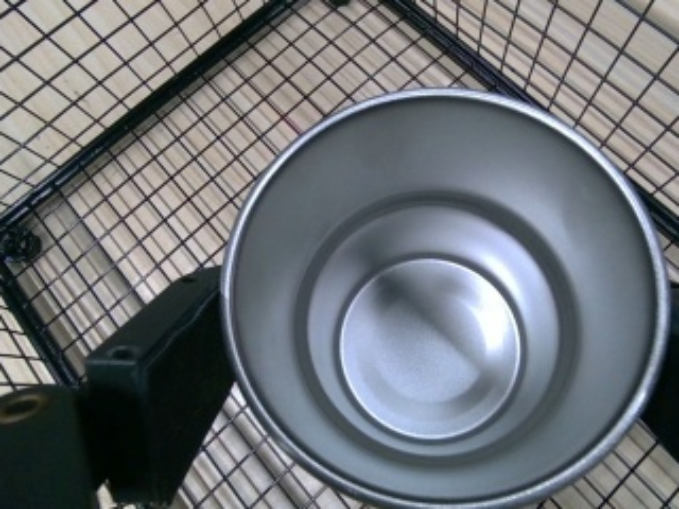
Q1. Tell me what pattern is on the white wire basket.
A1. The wire basket is black, not white, and its wires form a grid pattern.

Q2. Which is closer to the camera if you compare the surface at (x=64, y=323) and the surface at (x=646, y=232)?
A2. the surface at (x=646, y=232)

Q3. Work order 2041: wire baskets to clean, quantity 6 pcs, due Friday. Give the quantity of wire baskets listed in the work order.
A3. 6 pcs

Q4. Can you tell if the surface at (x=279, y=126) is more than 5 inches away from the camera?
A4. yes

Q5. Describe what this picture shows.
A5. An empty metal cup is seen from above between dark gripper fingers, over a black wire mesh basket on a light wood-grain surface.

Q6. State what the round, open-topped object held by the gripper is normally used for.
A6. It is normally used for holding drinks.

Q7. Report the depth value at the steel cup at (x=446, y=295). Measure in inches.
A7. ~4.1 inches

